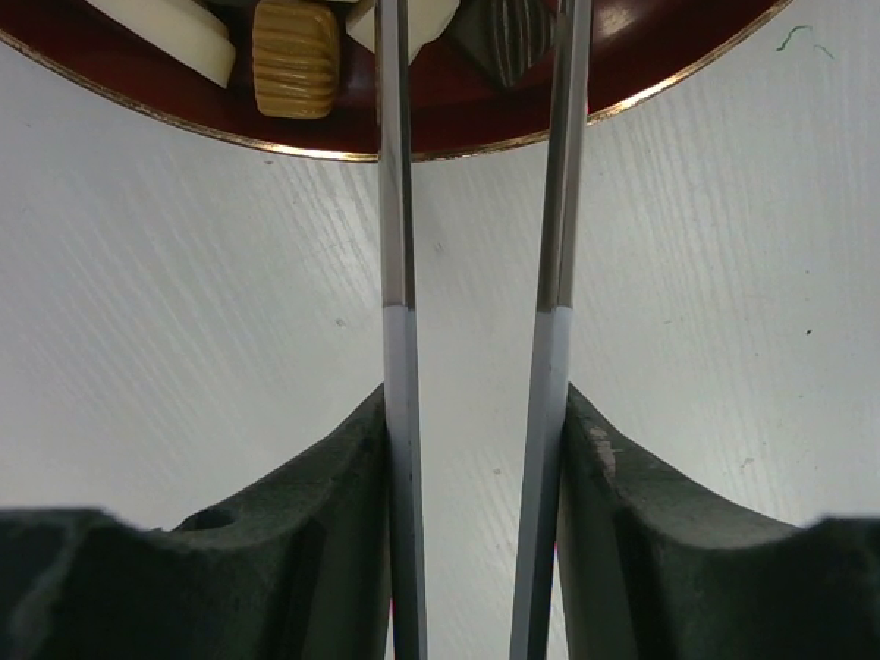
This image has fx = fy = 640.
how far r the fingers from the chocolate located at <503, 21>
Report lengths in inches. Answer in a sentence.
From the end effector fingertips to the chocolate located at <503, 21> it is 3.7 in.
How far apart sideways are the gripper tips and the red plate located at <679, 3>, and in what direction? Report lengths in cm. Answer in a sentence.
Seen from the wrist camera, the red plate located at <679, 3> is offset from the fingertips by 5.7 cm to the right.
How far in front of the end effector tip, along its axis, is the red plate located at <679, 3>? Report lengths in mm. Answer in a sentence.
Moving straight along its axis, the tool tip reaches the level of the red plate located at <679, 3> after 96 mm.
